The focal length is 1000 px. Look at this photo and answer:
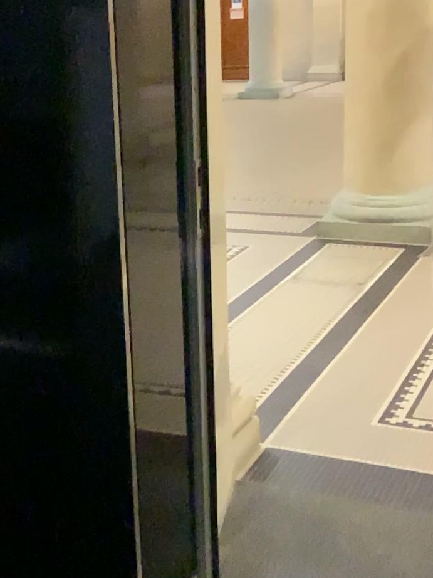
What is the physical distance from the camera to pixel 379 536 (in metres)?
2.86

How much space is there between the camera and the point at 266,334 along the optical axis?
15.1 feet

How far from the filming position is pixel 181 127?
2.22 m

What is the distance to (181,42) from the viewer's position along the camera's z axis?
85.2 inches

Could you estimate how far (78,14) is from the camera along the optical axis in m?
1.88

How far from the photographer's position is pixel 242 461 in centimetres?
332

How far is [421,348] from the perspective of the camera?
172 inches
